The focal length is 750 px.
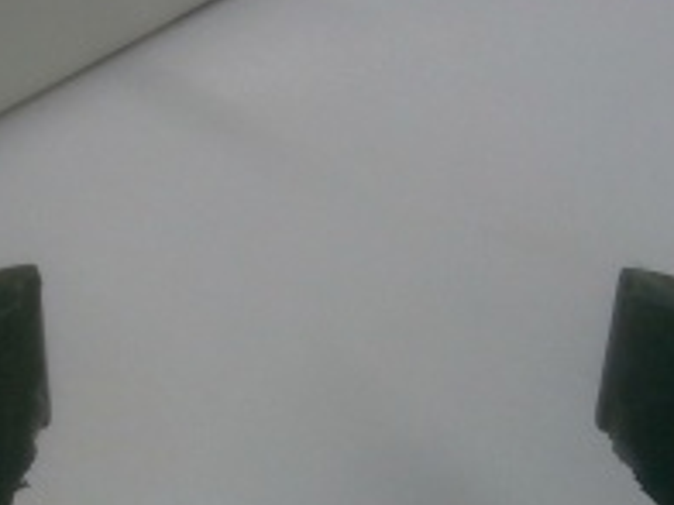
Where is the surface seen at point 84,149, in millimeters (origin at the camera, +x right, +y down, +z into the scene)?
(-118, -48, 338)

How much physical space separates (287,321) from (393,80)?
0.468 feet

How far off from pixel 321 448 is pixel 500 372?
0.190 ft

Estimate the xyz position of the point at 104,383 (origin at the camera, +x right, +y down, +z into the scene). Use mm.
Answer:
(-78, 44, 243)

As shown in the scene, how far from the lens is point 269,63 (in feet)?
1.213

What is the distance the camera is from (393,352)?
23.9 centimetres

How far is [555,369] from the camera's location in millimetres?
227

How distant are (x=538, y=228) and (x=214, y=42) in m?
0.208

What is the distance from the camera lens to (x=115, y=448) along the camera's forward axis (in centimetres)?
22.5

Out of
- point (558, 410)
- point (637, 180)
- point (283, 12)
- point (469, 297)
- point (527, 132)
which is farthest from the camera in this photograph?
point (283, 12)

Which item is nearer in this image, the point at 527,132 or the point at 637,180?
the point at 637,180

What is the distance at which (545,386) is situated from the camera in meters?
0.224

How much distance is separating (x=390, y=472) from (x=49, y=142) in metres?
0.233

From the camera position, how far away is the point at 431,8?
0.385m

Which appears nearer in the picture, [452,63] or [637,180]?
[637,180]

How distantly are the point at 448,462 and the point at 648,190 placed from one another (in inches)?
5.05

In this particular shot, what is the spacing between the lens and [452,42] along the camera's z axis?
0.360 metres

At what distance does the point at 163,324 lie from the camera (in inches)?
10.17

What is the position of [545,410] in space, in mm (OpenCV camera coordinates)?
(58, 45, 218)

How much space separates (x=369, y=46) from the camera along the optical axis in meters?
0.367

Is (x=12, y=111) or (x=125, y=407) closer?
(x=125, y=407)

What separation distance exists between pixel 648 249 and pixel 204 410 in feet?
0.502

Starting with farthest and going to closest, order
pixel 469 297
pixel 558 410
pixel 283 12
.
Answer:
pixel 283 12
pixel 469 297
pixel 558 410
